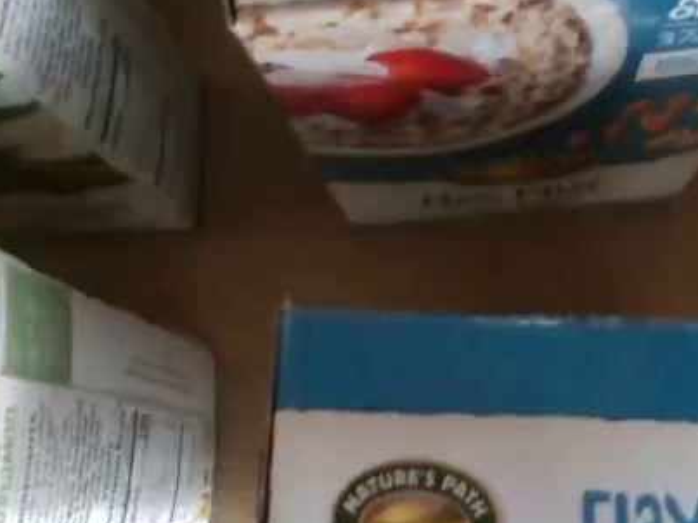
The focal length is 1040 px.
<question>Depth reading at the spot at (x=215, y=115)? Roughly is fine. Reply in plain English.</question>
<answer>Looks like 42 centimetres.</answer>
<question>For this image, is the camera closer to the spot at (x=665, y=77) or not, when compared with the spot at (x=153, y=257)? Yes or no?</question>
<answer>yes</answer>
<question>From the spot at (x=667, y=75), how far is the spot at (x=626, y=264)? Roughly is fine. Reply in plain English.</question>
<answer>Roughly 15 centimetres in a straight line.</answer>
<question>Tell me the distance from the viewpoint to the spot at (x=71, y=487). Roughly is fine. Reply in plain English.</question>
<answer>Its depth is about 25 centimetres.</answer>
